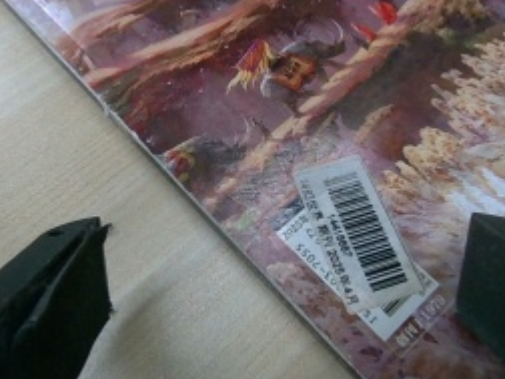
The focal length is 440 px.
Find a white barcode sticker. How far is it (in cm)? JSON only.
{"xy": [359, 241], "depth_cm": 10.7}
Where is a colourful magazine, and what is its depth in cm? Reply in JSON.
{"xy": [473, 81], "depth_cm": 12.8}
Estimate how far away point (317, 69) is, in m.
0.134
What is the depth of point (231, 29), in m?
0.144
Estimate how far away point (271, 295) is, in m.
0.109
